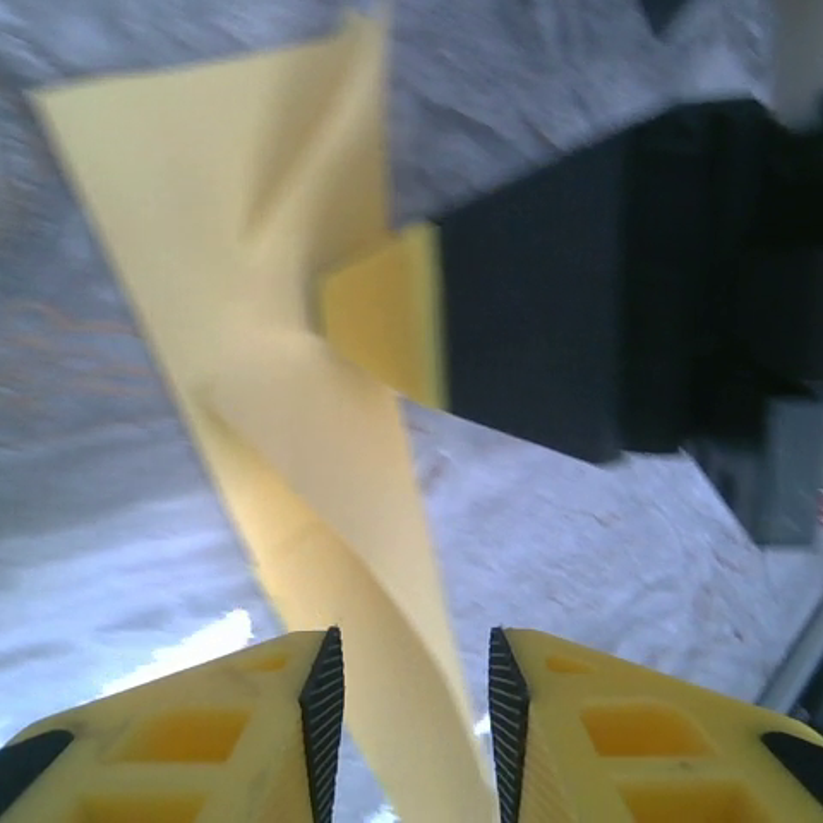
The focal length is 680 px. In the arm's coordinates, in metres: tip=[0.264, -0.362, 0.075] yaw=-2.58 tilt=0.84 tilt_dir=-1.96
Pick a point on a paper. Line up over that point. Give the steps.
Paper: pixel (278, 258)
Spot straight below the gripper: (215, 583)
Offset right in the picture ≈ 0.013 m
Offset up in the picture ≈ 0.068 m
Picture right, in the arm's axes = (cos(yaw), sin(yaw)) = (cos(-2.58), sin(-2.58)) = (-0.846, -0.533)
Picture up, in the arm's axes = (-sin(yaw), cos(yaw)) = (0.533, -0.846)
Move = offset right · picture right + offset up · picture up = 0.013 · (-0.846, -0.533) + 0.068 · (0.533, -0.846) = (0.025, -0.064) m
Target = tip + move = (0.264, -0.362) + (0.025, -0.064) = (0.289, -0.426) m
Distance to move = √(0.025² + (-0.064)²) = 0.069 m
Lined up before the move (within 0.02 m)? 0.069 ≥ 0.02, so no
